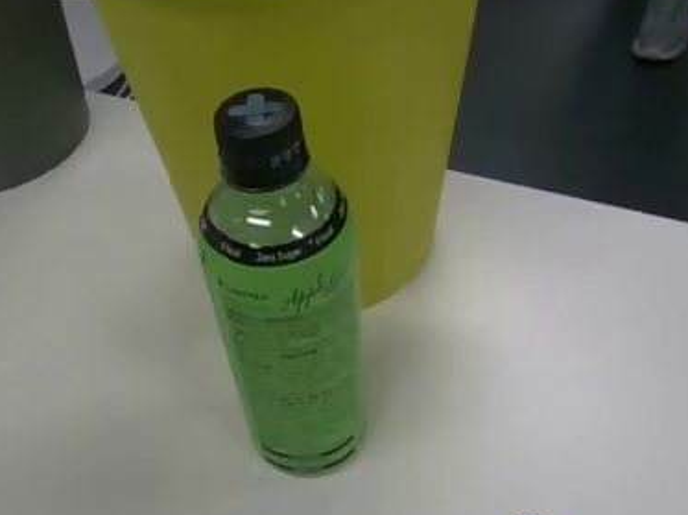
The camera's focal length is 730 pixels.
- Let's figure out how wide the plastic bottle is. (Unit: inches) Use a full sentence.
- The real-world width of the plastic bottle is close to 2.3 inches.
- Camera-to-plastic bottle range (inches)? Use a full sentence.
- Relative to the camera, the plastic bottle sits at a depth of 11.3 inches.
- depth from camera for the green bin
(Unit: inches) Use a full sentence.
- Relative to the camera, the green bin sits at a depth of 12.1 inches.
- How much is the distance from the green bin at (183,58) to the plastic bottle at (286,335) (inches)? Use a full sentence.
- A straight line from the green bin to the plastic bottle would be 5.0 inches long.
